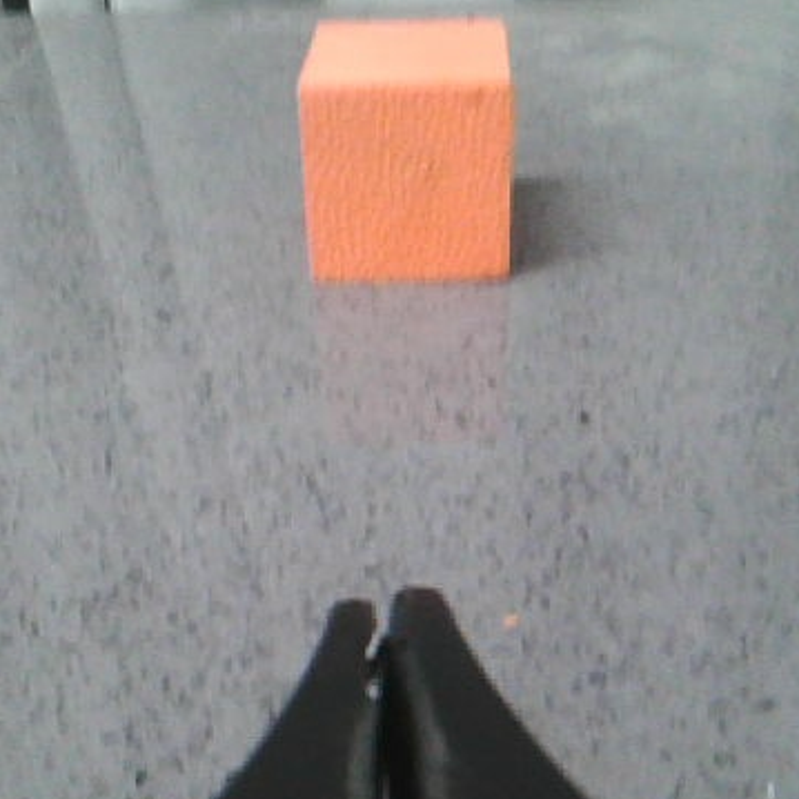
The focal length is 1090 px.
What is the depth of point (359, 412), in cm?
27.0
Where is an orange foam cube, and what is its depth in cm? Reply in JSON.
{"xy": [406, 99], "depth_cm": 30.0}
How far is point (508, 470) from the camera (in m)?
0.247
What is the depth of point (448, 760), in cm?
8.0
